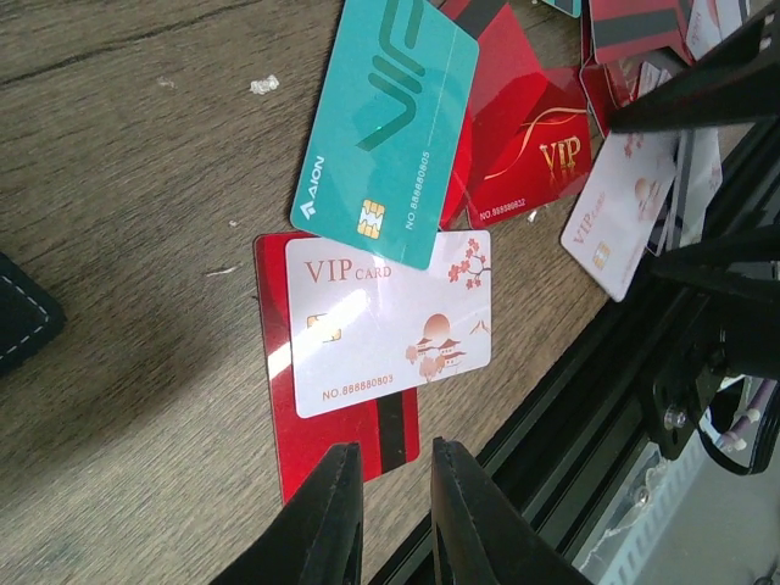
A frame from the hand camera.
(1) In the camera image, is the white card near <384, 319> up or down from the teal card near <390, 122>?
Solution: down
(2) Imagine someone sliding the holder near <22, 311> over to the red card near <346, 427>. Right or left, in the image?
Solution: right
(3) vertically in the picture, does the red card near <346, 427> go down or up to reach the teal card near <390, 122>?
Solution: up
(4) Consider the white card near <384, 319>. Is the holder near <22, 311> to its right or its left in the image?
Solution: left
